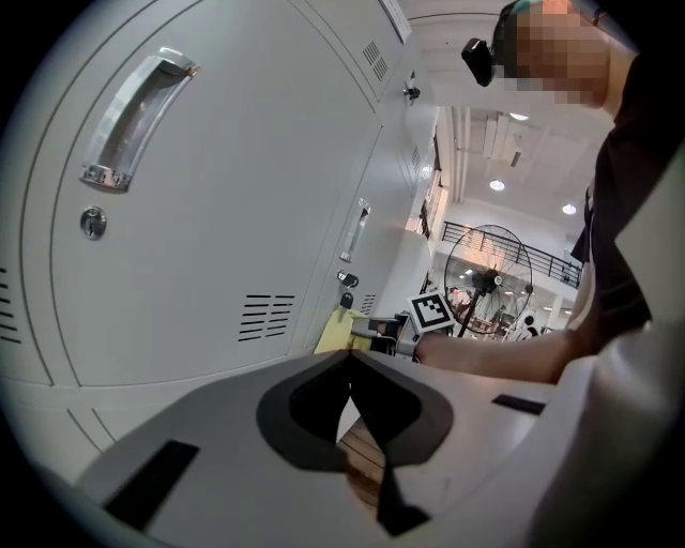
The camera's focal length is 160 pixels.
which farther the spot at column 363, row 318 or the spot at column 407, row 233: The spot at column 407, row 233
measured depth of the spot at column 316, row 309: 25.9 cm
closer: the spot at column 272, row 326 or the spot at column 386, row 189: The spot at column 272, row 326
Distance (the spot at column 316, row 309, the spot at column 363, row 318): 8.6 cm
